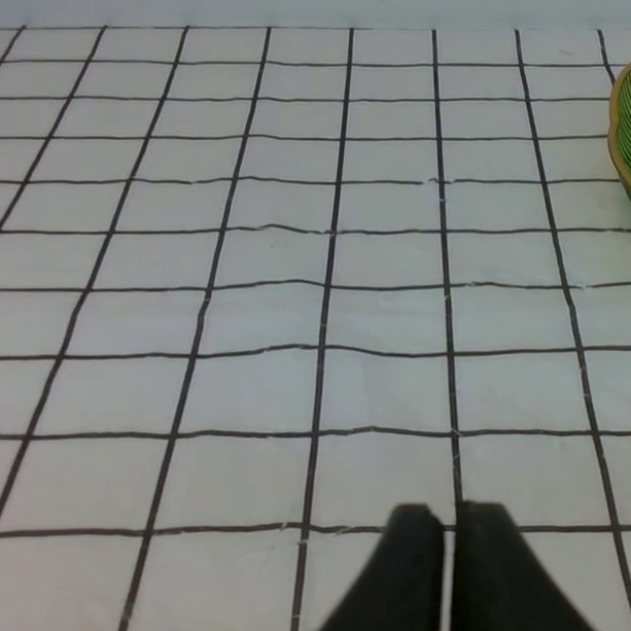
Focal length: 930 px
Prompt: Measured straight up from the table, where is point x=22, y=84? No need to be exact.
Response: 0 centimeters.

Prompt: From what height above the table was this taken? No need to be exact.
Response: 23 centimeters.

